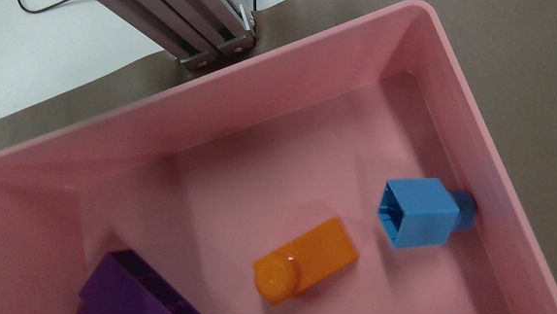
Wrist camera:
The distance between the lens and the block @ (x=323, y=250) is 30.4 cm.
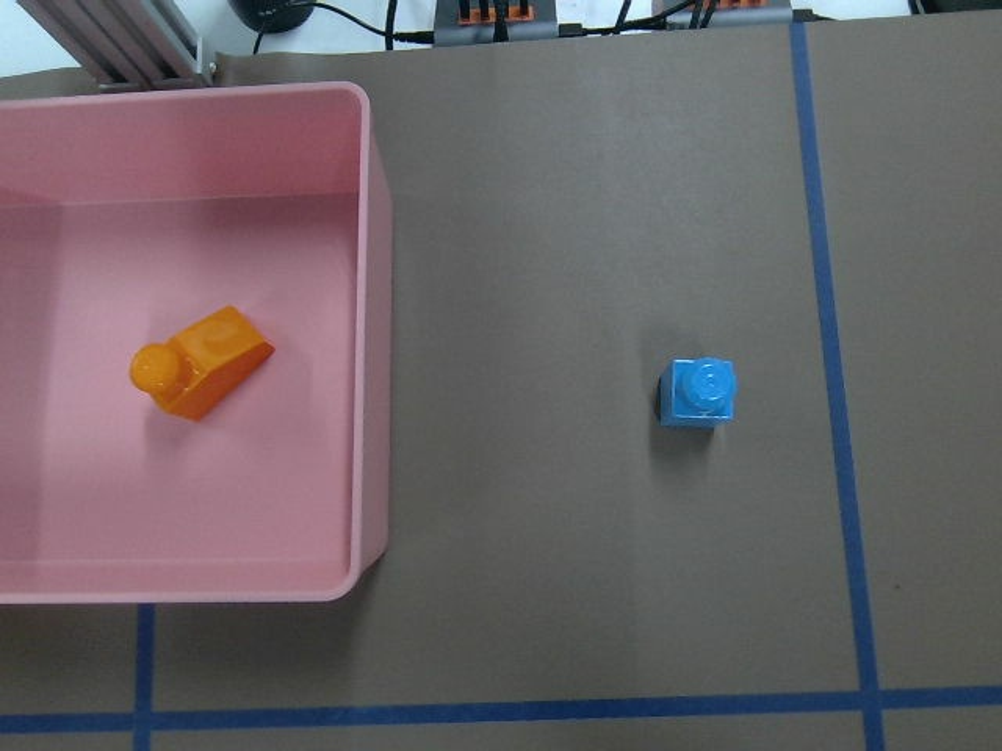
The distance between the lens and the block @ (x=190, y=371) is 38.5 cm.
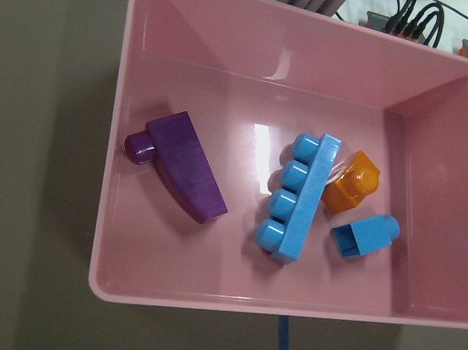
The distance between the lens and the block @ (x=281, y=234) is 36.9 cm.
